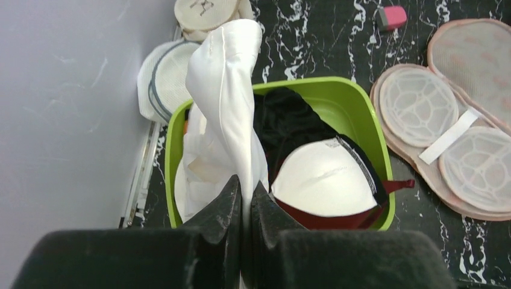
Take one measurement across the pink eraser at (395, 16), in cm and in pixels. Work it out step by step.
Physical size: about 5.8 cm
Edge pixels: (376, 20), (406, 15)
Apparent size = sqrt((406 - 376)^2 + (20 - 15)^2) = 30 px
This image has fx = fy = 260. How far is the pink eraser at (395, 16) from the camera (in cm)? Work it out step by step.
Depth = focal length * physical size / apparent size = 260 * 5.8 / 30 = 50.3 cm
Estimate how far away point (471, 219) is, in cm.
44.3
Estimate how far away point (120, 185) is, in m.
0.511
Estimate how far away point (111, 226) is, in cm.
50.2
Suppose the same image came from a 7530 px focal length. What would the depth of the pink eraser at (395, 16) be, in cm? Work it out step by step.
Depth = focal length * physical size / apparent size = 7530 * 5.8 / 30 = 1455.8 cm
